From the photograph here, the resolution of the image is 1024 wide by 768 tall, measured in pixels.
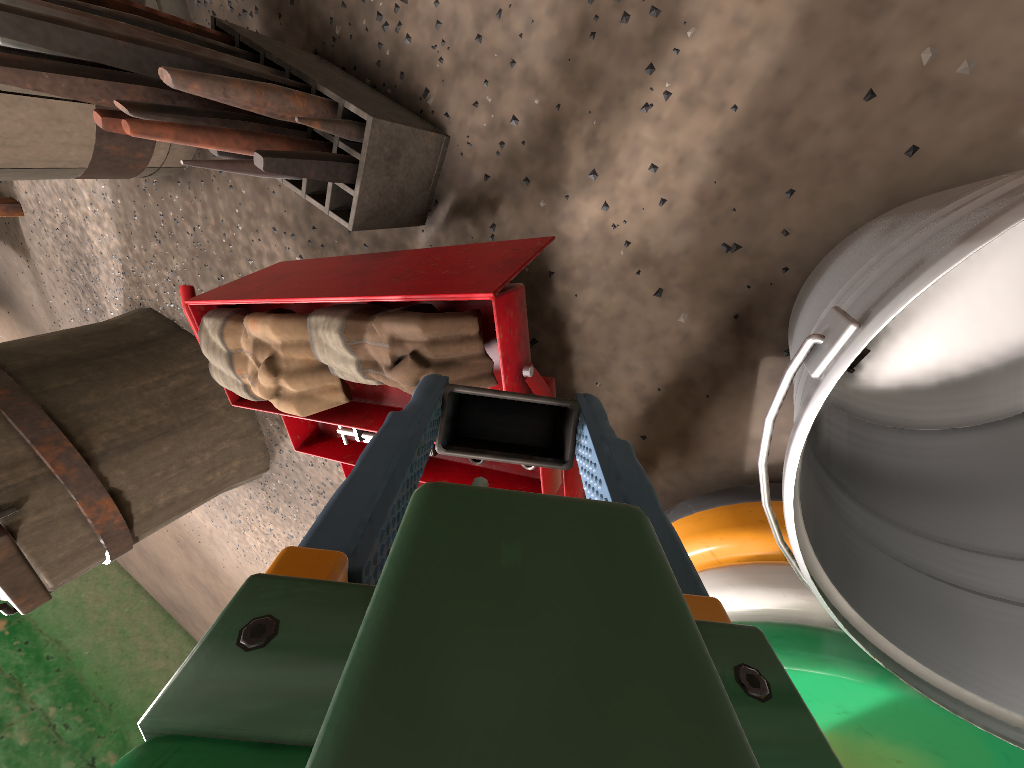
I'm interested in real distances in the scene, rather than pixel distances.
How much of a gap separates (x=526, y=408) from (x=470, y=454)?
4.9 cm

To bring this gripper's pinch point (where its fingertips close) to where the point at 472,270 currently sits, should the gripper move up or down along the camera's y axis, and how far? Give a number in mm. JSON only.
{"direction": "up", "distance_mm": 98}

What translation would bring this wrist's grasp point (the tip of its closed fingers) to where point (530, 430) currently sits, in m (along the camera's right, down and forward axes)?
(0.010, 0.015, 0.019)

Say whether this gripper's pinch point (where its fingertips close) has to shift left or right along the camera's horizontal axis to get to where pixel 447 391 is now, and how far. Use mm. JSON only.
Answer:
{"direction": "left", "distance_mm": 24}

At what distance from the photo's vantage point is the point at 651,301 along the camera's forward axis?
0.41 meters

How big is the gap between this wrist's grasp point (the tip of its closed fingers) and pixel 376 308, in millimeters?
211

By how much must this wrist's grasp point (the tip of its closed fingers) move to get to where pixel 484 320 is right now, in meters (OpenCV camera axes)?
(-0.022, -0.061, 0.150)

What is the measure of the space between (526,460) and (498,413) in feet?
0.14

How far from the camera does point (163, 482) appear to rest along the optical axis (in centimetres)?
76.1

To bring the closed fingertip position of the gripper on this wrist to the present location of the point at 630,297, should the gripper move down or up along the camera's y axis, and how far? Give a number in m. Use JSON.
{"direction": "up", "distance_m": 0.104}

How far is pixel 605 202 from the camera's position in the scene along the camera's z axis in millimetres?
393

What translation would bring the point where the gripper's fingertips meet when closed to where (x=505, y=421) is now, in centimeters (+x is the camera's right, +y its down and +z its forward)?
(-0.2, 1.1, 1.9)

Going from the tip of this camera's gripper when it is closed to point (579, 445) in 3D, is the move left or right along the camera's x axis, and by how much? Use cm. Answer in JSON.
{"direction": "right", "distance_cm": 2.6}

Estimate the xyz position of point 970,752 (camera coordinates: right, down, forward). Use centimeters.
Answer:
(30.0, 24.1, 24.7)

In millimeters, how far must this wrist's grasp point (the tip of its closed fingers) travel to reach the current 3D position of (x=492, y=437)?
28

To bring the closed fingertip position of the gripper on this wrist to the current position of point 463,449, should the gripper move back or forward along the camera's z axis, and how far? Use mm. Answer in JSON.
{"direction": "back", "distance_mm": 20}

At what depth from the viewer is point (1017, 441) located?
0.995 ft

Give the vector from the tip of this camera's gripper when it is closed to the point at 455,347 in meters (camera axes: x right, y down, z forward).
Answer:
(-0.041, -0.034, 0.109)

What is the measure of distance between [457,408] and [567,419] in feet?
0.19

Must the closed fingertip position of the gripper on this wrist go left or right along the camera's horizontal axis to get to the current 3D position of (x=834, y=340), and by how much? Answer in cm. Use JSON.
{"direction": "right", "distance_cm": 13.0}
